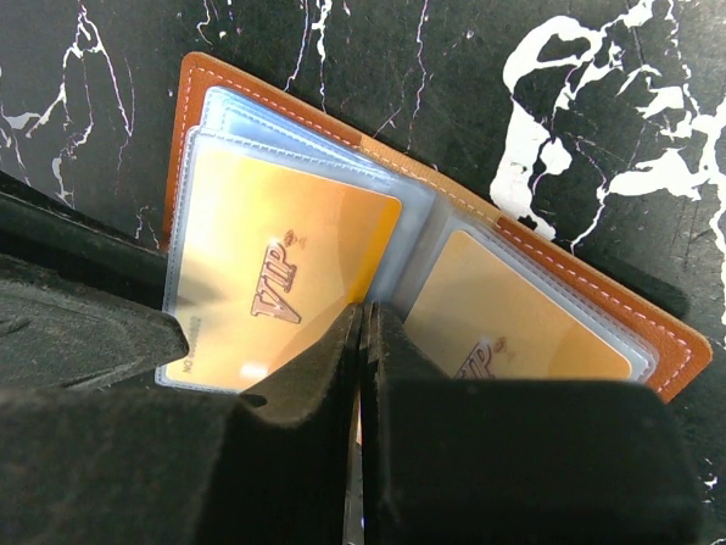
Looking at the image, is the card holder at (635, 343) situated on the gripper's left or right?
Right, I think.
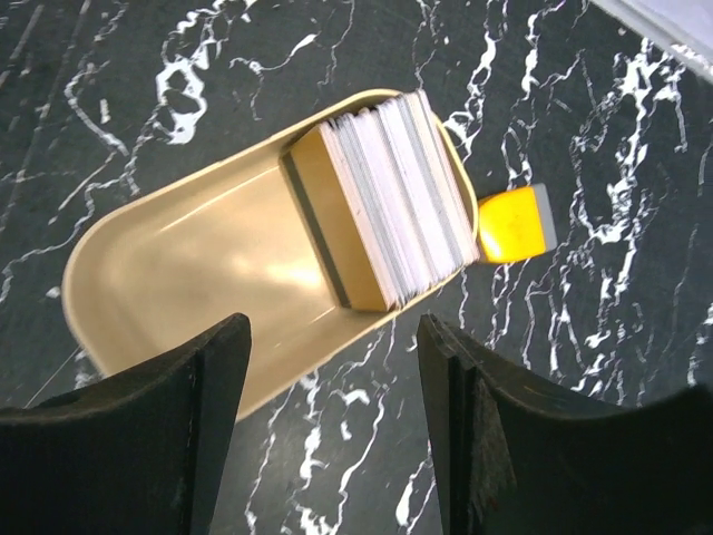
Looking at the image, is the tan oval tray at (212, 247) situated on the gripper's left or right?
Left, I think.
